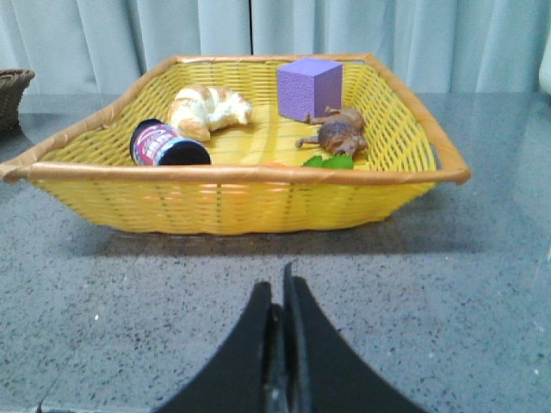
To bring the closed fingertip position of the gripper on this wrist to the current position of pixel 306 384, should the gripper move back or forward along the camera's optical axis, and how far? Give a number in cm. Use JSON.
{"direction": "back", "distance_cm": 4.9}

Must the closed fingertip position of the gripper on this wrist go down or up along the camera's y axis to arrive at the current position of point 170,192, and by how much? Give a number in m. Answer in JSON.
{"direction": "up", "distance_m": 0.035}

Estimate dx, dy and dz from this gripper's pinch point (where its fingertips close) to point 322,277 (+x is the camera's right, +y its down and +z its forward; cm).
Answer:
(2.8, 1.9, 15.0)

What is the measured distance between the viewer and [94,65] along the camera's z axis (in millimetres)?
748

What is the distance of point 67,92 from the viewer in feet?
2.57

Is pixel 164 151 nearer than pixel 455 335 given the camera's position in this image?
No

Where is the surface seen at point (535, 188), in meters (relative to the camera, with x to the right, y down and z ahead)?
(0.230, -0.007, 0.375)

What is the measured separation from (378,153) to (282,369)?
32.4 cm

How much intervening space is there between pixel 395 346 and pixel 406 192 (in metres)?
0.10

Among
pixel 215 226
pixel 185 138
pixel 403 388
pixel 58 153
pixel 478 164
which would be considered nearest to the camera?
pixel 403 388

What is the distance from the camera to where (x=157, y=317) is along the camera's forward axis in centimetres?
23.8

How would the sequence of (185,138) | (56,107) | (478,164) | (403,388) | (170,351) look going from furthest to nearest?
1. (56,107)
2. (478,164)
3. (185,138)
4. (170,351)
5. (403,388)

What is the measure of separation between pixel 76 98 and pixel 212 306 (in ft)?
2.08

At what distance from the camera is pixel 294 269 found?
275mm

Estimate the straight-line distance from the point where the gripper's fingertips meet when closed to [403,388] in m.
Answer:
0.11

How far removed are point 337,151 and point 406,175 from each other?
16.8cm

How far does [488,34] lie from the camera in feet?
2.21

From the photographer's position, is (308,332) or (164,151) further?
(164,151)

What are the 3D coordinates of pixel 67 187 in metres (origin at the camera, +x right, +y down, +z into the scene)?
(-0.129, -0.006, 0.268)

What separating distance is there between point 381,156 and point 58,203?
0.950ft

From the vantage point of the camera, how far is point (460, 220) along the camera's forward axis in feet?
1.07

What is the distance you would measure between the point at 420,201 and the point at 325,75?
21.7 cm

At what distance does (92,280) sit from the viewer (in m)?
0.27

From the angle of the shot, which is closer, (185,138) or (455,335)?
(455,335)

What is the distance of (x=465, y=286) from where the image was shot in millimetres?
255

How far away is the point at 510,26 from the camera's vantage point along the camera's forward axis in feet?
2.18

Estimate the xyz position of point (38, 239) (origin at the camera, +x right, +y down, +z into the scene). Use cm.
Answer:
(-17.4, 3.2, 31.8)
